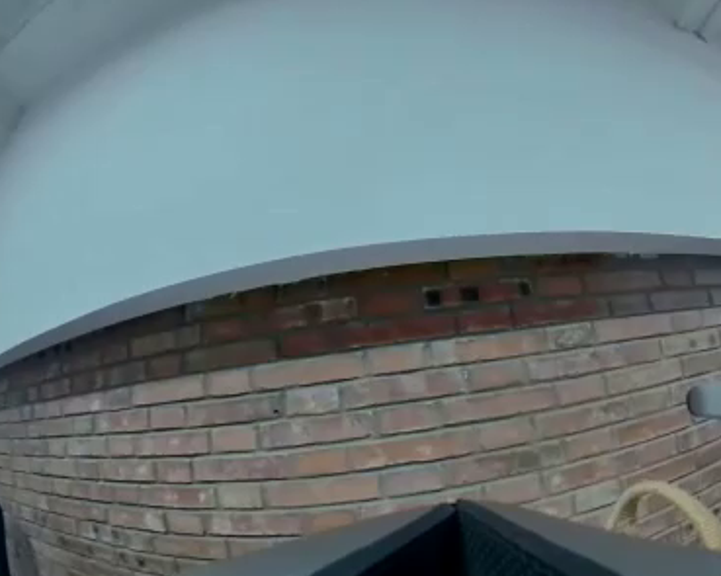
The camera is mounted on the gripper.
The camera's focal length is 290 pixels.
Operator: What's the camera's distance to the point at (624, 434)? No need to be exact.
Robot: Around 39 cm
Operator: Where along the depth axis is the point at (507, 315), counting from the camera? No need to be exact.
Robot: Around 54 cm
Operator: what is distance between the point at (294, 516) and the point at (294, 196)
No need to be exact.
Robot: Around 59 cm
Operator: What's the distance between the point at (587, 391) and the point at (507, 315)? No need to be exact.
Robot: Around 23 cm
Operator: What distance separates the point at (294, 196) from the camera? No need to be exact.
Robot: Around 55 cm
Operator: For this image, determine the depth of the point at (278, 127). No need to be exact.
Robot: Around 63 cm
